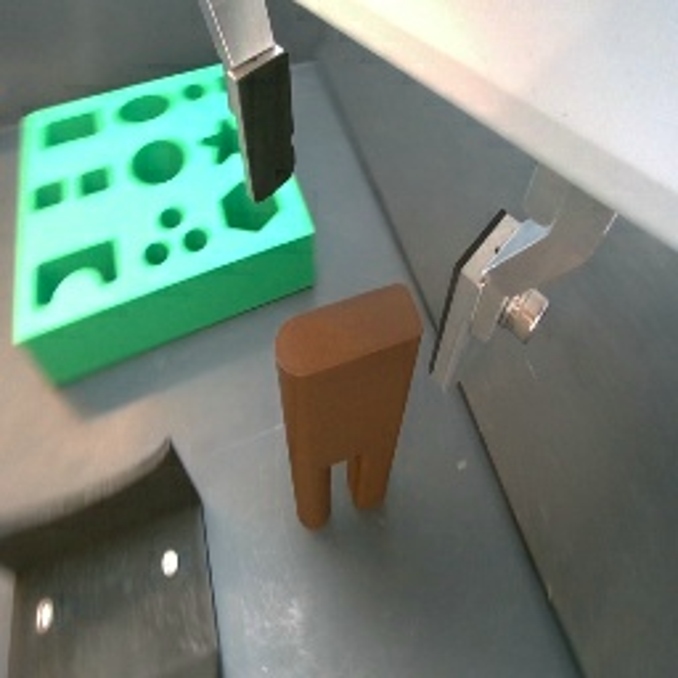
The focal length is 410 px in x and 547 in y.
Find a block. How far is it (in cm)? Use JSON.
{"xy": [139, 229], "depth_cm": 34.2}
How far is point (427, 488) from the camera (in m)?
0.299
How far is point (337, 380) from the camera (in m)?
0.173
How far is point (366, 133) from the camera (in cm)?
45.6
